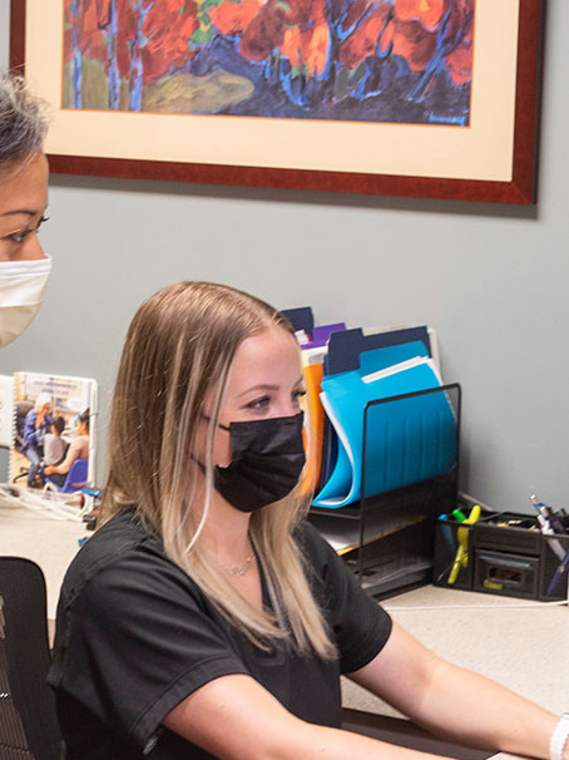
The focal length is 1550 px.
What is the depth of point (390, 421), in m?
2.35
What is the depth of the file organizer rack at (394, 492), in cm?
240.6
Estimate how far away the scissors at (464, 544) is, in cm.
246.1
